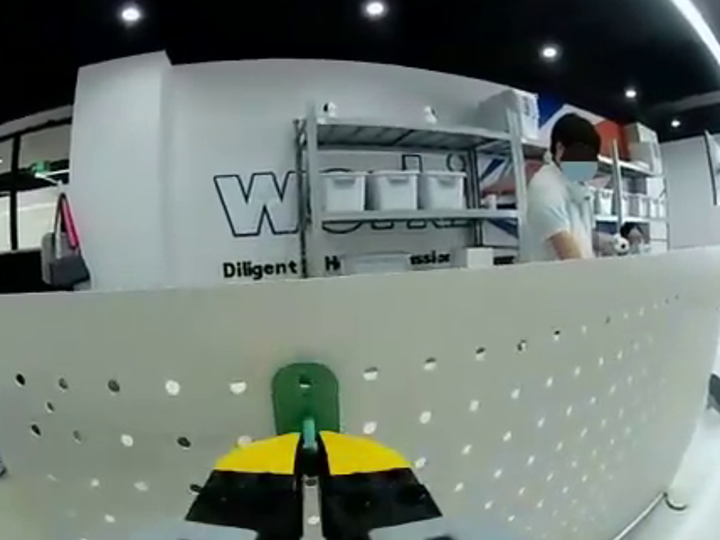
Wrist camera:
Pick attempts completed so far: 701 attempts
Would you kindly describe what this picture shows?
A gripper with yellow and black fingers is at a green piece on a white perforated panel, with a masked person and metal shelving behind it.
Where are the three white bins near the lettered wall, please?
The three white bins are on a shelf of the metal rack.
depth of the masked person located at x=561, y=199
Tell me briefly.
Looks like 50.4 inches.
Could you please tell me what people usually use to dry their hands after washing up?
A towel
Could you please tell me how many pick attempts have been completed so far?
701 pick attempts have been completed so far.
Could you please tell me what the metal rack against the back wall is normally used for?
Storing things on shelves
